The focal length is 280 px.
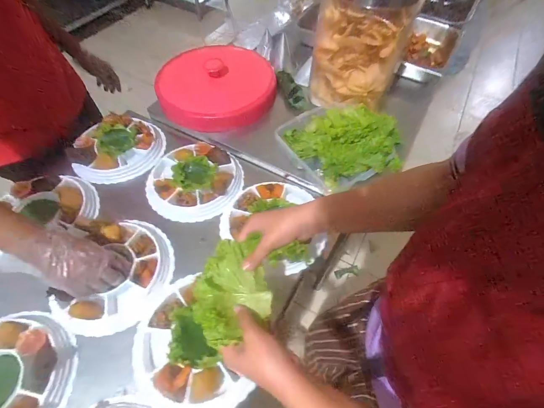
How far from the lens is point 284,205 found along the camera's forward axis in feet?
2.05

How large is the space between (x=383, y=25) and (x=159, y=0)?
2391 mm

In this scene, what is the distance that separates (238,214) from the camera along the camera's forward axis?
2.020 ft

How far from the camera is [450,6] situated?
1.17 meters

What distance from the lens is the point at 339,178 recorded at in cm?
64.3

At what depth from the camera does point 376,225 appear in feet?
1.26

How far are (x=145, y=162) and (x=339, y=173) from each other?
477 mm

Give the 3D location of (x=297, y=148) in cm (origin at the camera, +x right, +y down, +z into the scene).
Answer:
(5.9, -12.9, 65.6)

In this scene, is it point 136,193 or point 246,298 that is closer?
point 246,298

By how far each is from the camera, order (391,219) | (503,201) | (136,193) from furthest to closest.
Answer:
(136,193), (391,219), (503,201)

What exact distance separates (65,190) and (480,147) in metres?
0.80

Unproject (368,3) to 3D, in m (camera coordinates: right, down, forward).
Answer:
(0.202, -0.417, 0.584)

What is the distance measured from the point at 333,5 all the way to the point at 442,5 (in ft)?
2.87

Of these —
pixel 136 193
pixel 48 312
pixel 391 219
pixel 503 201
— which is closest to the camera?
pixel 503 201

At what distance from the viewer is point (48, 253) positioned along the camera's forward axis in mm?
461

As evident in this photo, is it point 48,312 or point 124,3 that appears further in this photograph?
point 124,3

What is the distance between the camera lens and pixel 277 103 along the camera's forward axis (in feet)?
2.56

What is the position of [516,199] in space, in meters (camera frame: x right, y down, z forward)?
(0.267, -0.005, 0.306)

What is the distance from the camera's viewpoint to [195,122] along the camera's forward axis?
0.74 metres

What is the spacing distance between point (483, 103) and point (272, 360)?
249.6cm

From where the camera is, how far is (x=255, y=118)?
770 mm

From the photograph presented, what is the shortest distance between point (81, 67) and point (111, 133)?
38.7 centimetres

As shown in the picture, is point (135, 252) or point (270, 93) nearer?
point (135, 252)
